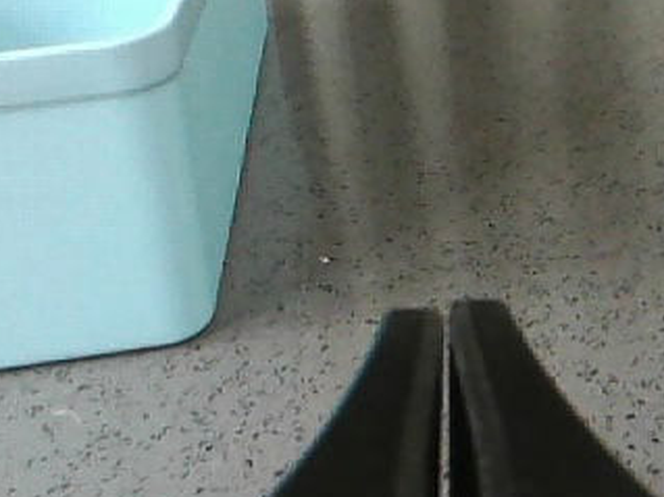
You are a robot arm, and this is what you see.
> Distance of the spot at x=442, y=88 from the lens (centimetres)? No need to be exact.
47 cm
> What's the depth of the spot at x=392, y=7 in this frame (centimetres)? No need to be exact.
57 cm
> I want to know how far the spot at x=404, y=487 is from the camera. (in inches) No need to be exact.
3 in
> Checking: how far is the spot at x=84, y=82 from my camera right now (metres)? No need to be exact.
0.27 m
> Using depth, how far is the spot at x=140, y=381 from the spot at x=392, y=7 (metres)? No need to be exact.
0.32 m
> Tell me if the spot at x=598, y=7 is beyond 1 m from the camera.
no
